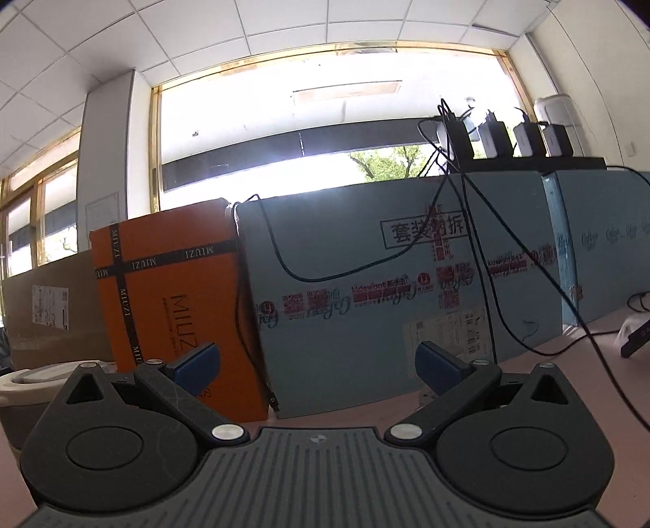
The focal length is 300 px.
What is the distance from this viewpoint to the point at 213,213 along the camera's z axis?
1.195 feet

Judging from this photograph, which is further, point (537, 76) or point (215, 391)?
point (537, 76)

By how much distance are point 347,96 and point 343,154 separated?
784 millimetres

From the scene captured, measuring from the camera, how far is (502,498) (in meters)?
0.033

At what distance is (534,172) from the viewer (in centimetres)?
39.7

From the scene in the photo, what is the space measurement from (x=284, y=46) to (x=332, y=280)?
2490mm

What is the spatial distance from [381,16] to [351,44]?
44.9 cm

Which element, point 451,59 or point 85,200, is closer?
point 85,200

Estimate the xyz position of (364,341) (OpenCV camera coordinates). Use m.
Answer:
(0.064, 0.090, 0.385)

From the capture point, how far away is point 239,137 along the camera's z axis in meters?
3.518

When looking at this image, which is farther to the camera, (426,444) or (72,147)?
(72,147)

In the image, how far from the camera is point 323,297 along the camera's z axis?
38.2cm

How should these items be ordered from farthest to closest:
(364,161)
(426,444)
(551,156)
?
(364,161) > (551,156) > (426,444)

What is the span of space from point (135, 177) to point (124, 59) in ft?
3.293

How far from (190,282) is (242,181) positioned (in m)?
3.461

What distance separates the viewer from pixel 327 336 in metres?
0.382

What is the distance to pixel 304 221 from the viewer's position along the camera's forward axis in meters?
0.380

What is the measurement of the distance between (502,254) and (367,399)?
0.288m

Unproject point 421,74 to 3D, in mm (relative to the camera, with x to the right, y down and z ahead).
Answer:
(1127, -2108, 2612)

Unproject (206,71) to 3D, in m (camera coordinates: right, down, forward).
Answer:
(-0.956, -1.753, 2.113)

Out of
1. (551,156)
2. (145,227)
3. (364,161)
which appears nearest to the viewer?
(145,227)

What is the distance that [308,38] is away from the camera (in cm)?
193.1

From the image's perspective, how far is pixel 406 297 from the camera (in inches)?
15.32
